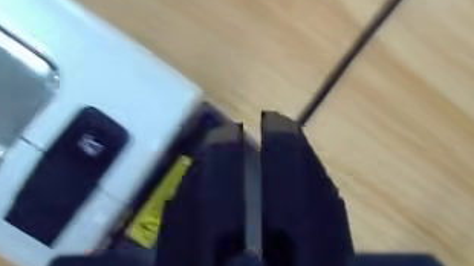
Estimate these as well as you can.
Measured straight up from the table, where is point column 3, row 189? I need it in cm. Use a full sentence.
Relative to the table, the height of point column 3, row 189 is 22 centimetres.
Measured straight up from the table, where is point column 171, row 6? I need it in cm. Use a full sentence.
Point column 171, row 6 is 0 centimetres above the table.
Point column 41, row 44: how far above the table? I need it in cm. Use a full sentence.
Point column 41, row 44 is 21 centimetres above the table.
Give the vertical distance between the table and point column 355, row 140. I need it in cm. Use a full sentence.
Point column 355, row 140 is 0 centimetres above the table.
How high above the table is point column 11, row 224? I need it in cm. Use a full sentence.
Relative to the table, the height of point column 11, row 224 is 22 centimetres.
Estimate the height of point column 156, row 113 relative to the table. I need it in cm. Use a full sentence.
Measured up from the table, point column 156, row 113 is at 21 centimetres.
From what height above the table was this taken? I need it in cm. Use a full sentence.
The camera is 38 centimetres above the table.
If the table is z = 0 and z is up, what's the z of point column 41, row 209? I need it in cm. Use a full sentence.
Relative to the table, the height of point column 41, row 209 is 22 centimetres.
